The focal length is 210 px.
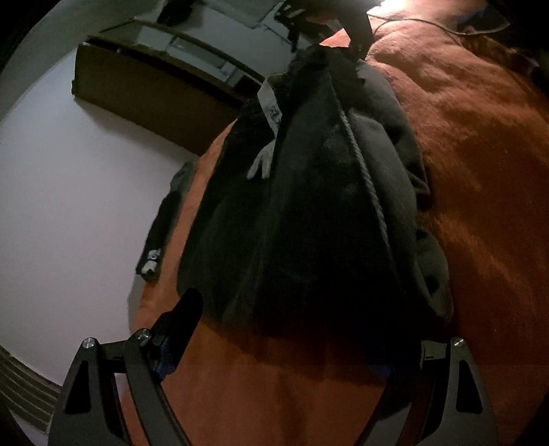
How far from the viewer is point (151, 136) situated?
1.034 metres

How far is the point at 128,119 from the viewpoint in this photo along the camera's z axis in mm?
888
